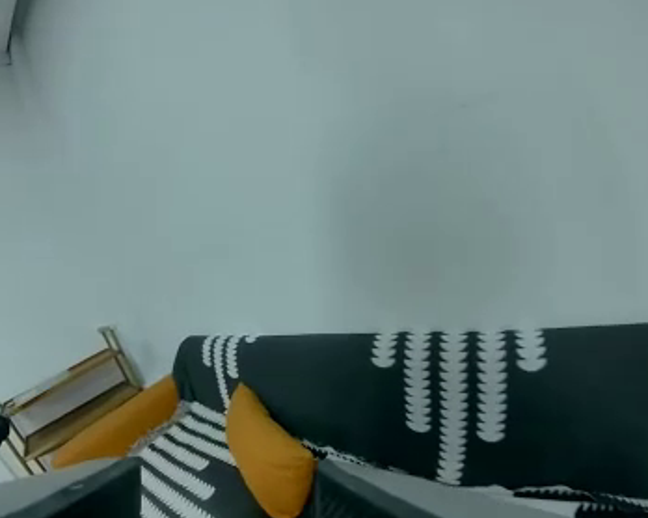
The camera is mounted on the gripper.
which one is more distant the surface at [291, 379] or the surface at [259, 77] the surface at [291, 379]
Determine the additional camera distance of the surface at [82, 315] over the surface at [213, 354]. about 0.300m
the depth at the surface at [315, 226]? about 0.626m
